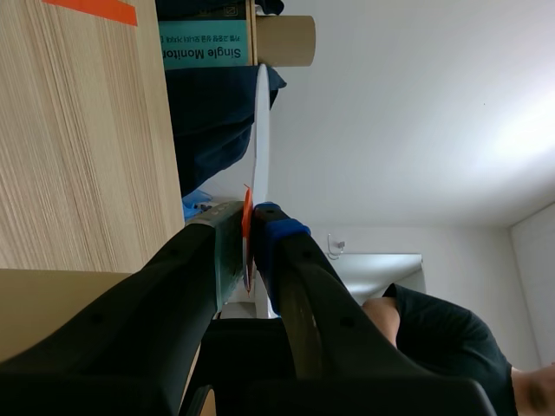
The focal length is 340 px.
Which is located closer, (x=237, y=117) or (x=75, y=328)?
(x=75, y=328)

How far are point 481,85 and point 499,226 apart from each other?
1.560m

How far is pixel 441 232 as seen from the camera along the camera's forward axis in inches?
97.34

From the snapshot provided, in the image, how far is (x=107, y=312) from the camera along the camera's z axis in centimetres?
6.5

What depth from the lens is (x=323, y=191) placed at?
6.747 feet

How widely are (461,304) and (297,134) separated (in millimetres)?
1723

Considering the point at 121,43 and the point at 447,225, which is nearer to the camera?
the point at 121,43

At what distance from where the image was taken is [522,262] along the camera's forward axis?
2.299 meters

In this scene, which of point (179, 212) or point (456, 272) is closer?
point (179, 212)

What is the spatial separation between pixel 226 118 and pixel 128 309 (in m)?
0.511

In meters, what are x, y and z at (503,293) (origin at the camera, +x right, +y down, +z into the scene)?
(1.518, 0.601, 2.306)

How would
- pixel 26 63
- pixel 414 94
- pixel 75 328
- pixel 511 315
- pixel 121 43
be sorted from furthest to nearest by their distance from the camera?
pixel 511 315 → pixel 414 94 → pixel 121 43 → pixel 26 63 → pixel 75 328

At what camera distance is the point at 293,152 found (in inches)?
66.43

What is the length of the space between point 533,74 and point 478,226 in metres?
1.502

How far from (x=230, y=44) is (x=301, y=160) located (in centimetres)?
124.2

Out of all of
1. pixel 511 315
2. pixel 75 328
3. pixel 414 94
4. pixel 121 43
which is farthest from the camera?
pixel 511 315

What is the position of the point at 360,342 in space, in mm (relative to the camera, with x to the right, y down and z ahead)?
(14, 25, 61)

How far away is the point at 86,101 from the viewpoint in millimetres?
288

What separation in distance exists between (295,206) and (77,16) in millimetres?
2008

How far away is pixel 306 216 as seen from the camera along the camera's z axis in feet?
7.850

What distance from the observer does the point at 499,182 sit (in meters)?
1.840

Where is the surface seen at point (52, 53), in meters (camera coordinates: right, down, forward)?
(-0.171, -0.114, 0.248)

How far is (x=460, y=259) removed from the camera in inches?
94.68
